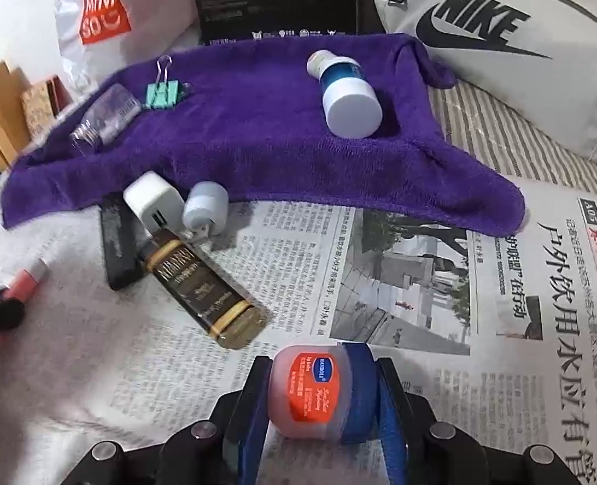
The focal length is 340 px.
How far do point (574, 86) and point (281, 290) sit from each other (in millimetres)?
260

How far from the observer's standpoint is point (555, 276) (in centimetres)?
13.2

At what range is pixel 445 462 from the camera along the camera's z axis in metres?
0.058

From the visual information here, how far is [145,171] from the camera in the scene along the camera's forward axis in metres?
0.187

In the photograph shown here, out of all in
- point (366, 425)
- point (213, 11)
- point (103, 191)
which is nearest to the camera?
point (366, 425)

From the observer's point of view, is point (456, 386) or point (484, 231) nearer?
point (456, 386)

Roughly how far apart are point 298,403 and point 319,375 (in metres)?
0.011

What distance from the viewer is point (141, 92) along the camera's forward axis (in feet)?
1.084

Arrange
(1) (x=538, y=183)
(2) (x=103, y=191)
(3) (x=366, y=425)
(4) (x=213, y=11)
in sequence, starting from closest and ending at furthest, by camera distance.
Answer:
(3) (x=366, y=425) → (1) (x=538, y=183) → (2) (x=103, y=191) → (4) (x=213, y=11)

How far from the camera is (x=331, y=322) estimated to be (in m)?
0.138

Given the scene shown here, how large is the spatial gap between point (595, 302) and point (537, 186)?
0.277 ft

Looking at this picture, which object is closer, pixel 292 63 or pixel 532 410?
pixel 532 410

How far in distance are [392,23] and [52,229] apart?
0.392 m

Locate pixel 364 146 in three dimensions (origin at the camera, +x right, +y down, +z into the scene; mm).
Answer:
(30, -46, 153)

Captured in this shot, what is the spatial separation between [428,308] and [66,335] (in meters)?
0.188

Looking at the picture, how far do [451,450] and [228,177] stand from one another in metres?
0.161

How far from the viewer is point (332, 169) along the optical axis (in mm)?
161

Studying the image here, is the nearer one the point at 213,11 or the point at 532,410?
the point at 532,410

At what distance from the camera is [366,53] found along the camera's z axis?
281mm

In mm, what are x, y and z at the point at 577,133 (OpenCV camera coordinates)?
(220, -98, 192)

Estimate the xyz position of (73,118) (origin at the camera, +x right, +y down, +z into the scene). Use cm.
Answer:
(-23.5, -13.5, 27.7)

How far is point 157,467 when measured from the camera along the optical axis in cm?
6.3

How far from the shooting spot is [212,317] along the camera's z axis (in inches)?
5.37
